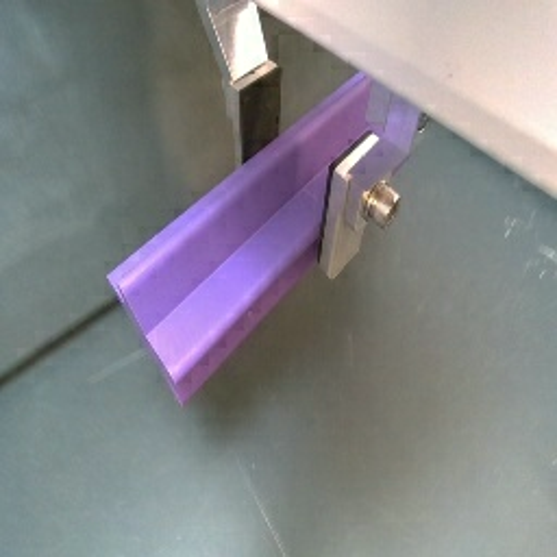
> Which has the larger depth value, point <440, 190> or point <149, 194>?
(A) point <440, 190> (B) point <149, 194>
(A) point <440, 190>
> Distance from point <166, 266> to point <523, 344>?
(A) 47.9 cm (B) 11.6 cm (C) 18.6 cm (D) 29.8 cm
(C) 18.6 cm
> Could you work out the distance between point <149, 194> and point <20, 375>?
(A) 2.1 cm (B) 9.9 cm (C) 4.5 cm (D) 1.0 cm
(B) 9.9 cm
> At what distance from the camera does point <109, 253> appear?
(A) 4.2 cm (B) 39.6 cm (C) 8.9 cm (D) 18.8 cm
(D) 18.8 cm
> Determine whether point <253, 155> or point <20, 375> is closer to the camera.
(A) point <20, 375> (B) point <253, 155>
(B) point <253, 155>
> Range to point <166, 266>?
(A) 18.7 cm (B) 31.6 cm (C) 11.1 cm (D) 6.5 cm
(C) 11.1 cm
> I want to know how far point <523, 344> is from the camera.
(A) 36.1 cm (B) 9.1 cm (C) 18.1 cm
(C) 18.1 cm
